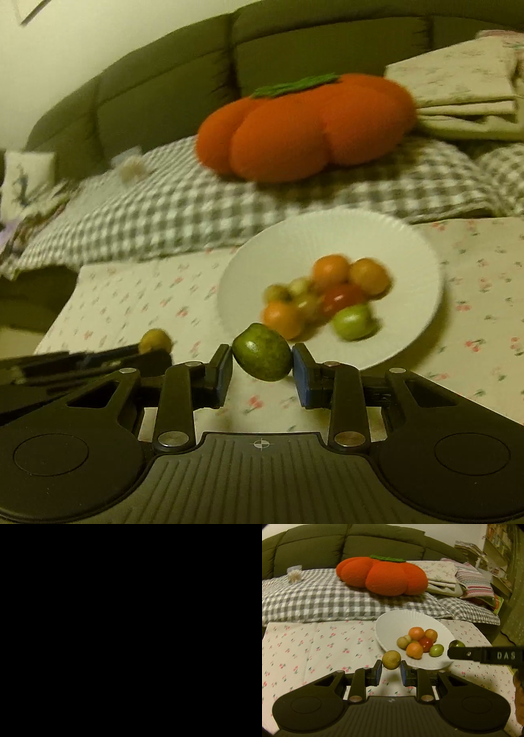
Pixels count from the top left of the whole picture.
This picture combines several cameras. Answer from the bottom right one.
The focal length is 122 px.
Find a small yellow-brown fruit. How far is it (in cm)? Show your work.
Location: (391, 659)
Endpoints: (381, 660), (401, 660)
Apparent span = 401 - 381 = 20 px
Physical span: about 2.3 cm
Depth = focal length * physical span / apparent span = 122 * 2.3 / 20 = 14.0 cm
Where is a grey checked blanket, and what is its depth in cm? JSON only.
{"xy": [319, 601], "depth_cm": 30.1}
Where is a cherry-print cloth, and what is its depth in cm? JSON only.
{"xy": [319, 642], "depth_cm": 25.3}
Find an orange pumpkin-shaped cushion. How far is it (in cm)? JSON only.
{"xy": [383, 575], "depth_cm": 32.0}
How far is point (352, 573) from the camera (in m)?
0.32
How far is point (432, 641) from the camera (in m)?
0.28
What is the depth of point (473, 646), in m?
0.36
